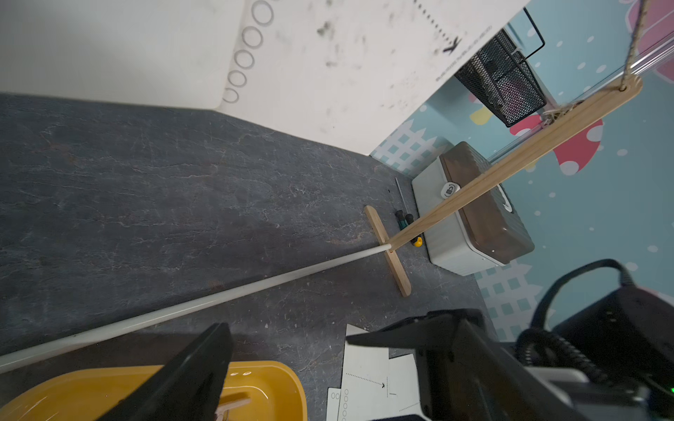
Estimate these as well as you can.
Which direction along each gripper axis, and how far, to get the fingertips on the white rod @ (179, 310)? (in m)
The gripper should go 0.195 metres to the left, 0.149 metres down and 0.138 metres forward.
